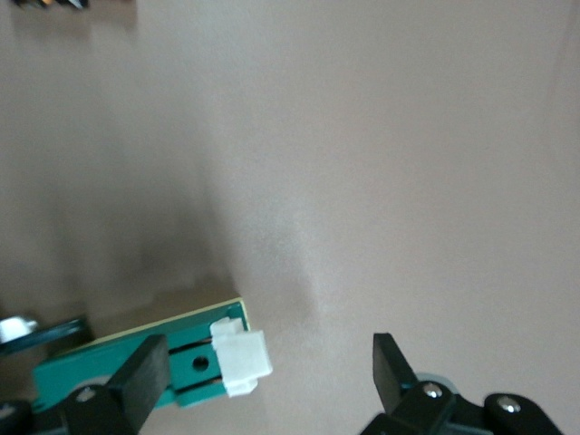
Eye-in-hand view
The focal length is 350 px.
- distance camera the spot at pixel (74, 343)
Report lengths in m.
- 0.222m
- Distance, the spot at pixel (44, 297) to the spot at pixel (79, 342) in m?
- 0.036m
- Estimate depth: the spot at pixel (526, 222). Report lengths in m.
- 0.286m
- Please report the distance between the lens and the spot at pixel (404, 87). Report lengths in m.
- 0.272m
- Judging by depth only, is the spot at pixel (316, 85) nearer to the viewer than the spot at pixel (44, 297)? Return a boolean.
- False
- Out of the spot at pixel (455, 192) and the spot at pixel (79, 342), which one is the farther away?
- The spot at pixel (455, 192)
